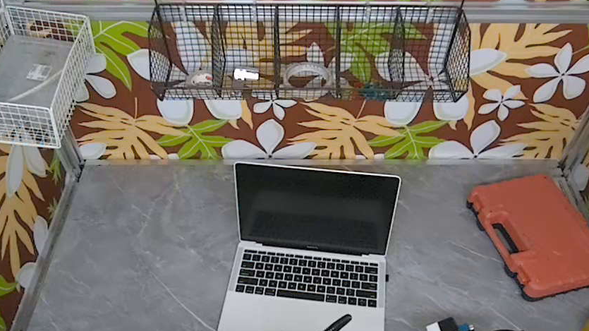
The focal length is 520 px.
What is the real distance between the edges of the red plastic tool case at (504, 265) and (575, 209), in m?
0.22
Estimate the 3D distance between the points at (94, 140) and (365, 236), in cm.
67.7
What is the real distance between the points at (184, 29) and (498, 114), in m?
0.70
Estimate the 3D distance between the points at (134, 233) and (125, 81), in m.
0.32
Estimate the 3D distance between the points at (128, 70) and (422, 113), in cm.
63.8
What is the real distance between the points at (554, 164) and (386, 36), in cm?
57.3
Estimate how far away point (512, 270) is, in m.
1.00
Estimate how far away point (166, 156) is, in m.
1.26
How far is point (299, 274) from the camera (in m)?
1.02
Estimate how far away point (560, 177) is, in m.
1.23
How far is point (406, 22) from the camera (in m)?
0.95
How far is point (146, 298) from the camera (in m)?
1.01
